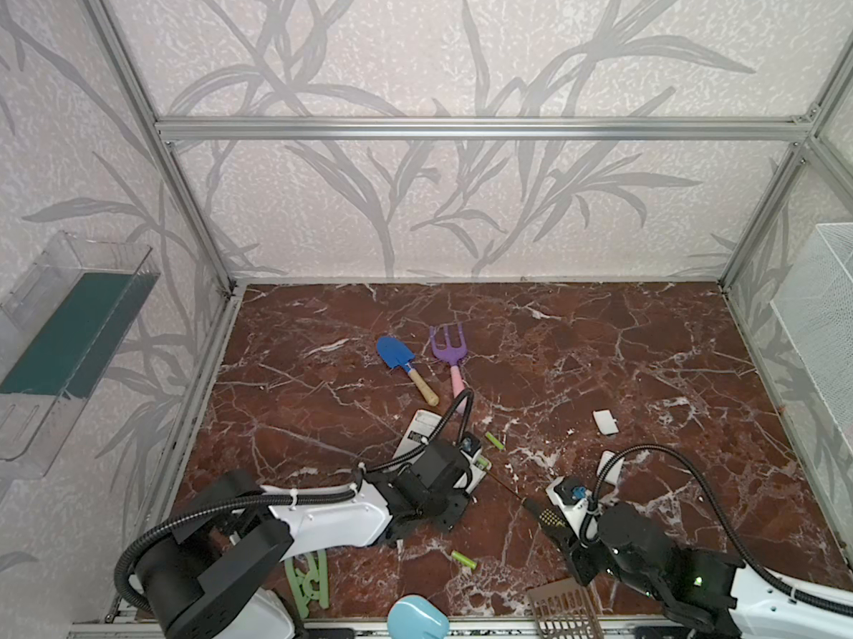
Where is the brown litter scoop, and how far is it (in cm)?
(567, 612), 79.4 cm
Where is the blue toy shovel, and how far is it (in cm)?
(393, 352), 114.0 cm
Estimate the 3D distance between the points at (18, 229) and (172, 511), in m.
0.500
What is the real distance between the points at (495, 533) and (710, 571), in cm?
35.6
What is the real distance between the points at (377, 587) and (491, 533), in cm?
20.0
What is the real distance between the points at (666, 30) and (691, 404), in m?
0.673
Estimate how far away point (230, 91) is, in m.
0.937
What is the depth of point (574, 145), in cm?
103.0
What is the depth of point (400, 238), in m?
1.205
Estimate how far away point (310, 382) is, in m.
1.070
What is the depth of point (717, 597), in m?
0.588
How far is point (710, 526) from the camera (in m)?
0.888
